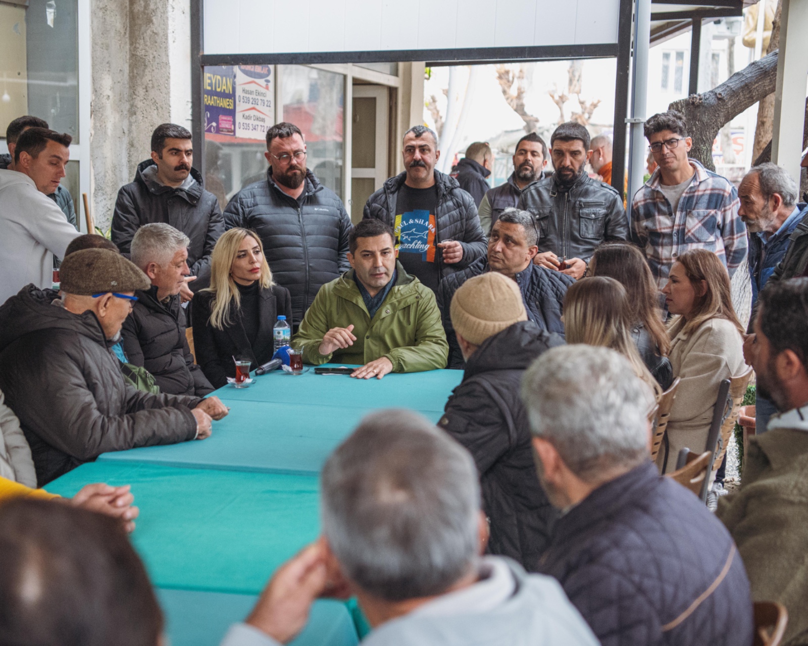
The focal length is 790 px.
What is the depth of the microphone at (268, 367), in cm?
412.1
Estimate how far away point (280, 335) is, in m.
4.305
